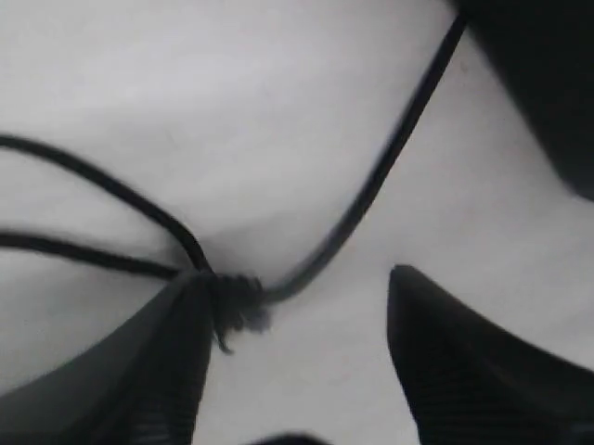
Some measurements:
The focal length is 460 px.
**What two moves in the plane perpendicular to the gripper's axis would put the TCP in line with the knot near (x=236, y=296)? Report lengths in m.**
left 0.031 m / down 0.050 m

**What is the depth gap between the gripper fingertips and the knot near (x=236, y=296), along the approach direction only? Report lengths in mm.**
92 mm

